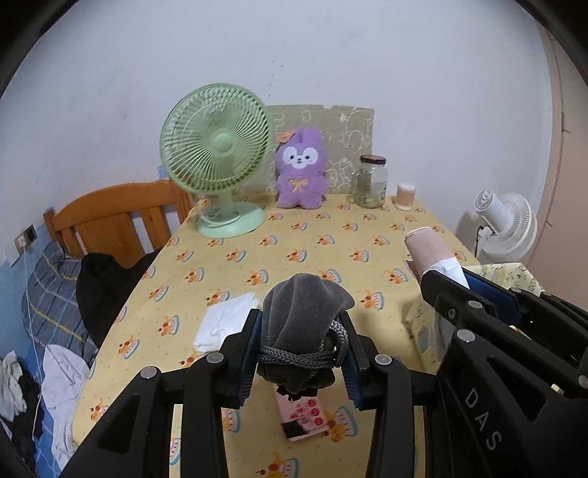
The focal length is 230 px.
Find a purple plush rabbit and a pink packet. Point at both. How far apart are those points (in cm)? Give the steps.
Purple plush rabbit: at (301, 160), depth ~ 53.8 cm
Pink packet: at (303, 417), depth ~ 17.9 cm
Offset in the image plane ~ 40.0 cm
Depth offset = 53.8 - 17.9 = 35.9 cm
Straight-line distance = sqrt(offset in the image plane**2 + depth offset**2) = sqrt(40.0**2 + 35.9**2) = 53.7 cm
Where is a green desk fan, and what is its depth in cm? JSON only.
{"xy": [215, 135], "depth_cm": 32.3}
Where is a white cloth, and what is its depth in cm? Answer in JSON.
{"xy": [225, 317], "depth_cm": 23.5}
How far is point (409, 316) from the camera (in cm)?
26.0
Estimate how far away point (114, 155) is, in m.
0.53
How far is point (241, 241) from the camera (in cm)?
46.6
